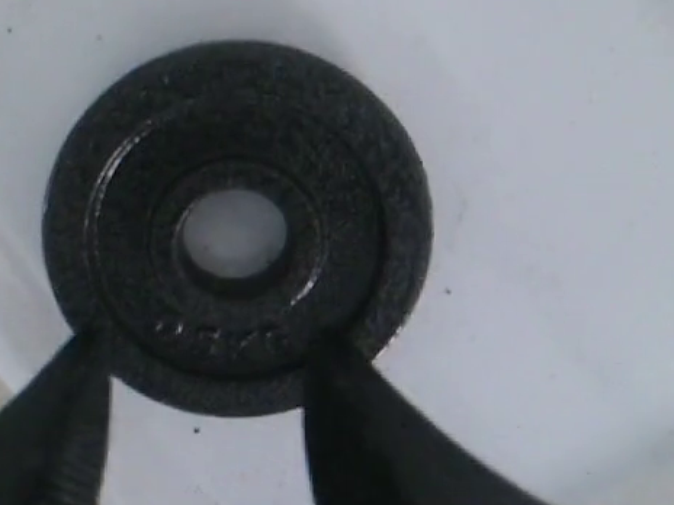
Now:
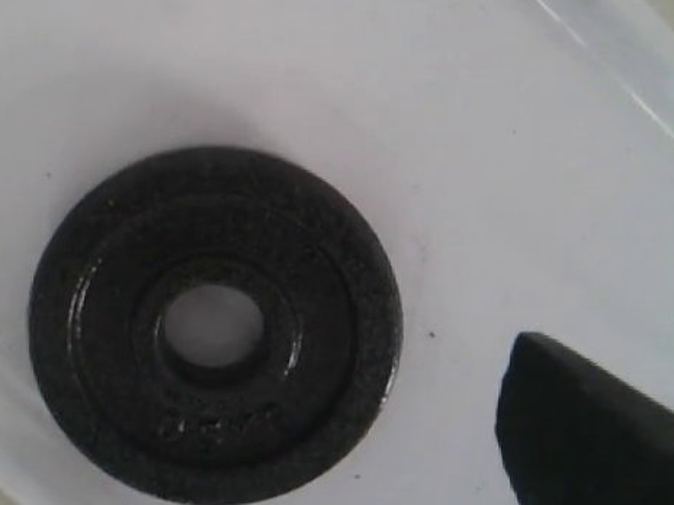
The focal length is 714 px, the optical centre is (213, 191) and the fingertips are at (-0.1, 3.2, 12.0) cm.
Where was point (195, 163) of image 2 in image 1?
[263, 57]
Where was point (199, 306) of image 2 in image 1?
[224, 211]
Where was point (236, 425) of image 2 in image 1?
[234, 339]
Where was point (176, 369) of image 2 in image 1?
[187, 269]
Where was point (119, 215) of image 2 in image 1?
[171, 96]
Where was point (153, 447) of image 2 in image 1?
[146, 343]
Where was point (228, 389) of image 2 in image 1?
[236, 301]
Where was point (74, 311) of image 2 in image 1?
[99, 187]
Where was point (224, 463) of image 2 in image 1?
[214, 374]
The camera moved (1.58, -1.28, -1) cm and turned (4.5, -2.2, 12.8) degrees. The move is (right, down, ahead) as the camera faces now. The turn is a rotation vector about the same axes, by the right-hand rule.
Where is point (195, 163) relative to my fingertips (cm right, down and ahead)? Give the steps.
In image 1: (263, 57)
Lens distortion: small
Without the rotation = (263, 57) rotated by (-4.5, 2.2, -12.8) degrees = (265, 103)
Shift in x = 265 − 195 = 70 px
Pixels from centre = 265 − 213 = 52 px
Depth = (focal length × move right − pixels from centre × move ahead) / shift = (714 × 1.58 − 52 × (-1)) / 70 = (1128.12 − (-52)) / 70 = 1180.12 / 70 = 16.9 cm
Right of the camera = (x − centre x) × depth / focal length = (195 − 213) × 16.9 / 714 = -0.4 cm
Down from the camera = (y − centre y) × depth / focal length = (163 − 191) × 16.9 / 714 = -0.7 cm
From the fingertips = (right, down, depth) − fingertips = (-0.4, -0.7, 16.9) − (-0.1, 3.2, 12.0) = (-0.3, -3.9, 4.9) cm
Between the fingers? no
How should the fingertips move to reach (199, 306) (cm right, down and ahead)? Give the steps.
In image 1: (224, 211)
Lens distortion: small
Without the rotation = (224, 211) rotated by (-4.5, 2.2, -12.8) degrees = (262, 261)
Shift in x = 262 − 199 = 63 px
Pixels from centre = 262 − 213 = 49 px
Depth = (focal length × move right − pixels from centre × move ahead) / shift = (714 × 1.58 − 49 × (-1)) / 63 = (1128.12 − (-49)) / 63 = 1177.12 / 63 = 18.7 cm
Right of the camera = (x − centre x) × depth / focal length = (199 − 213) × 18.7 / 714 = -0.4 cm
Down from the camera = (y − centre y) × depth / focal length = (306 − 191) × 18.7 / 714 = 3.0 cm
From the fingertips = (right, down, depth) − fingertips = (-0.4, 3.0, 18.7) − (-0.1, 3.2, 12.0) = (-0.3, -0.2, 6.7) cm
Between the fingers? no
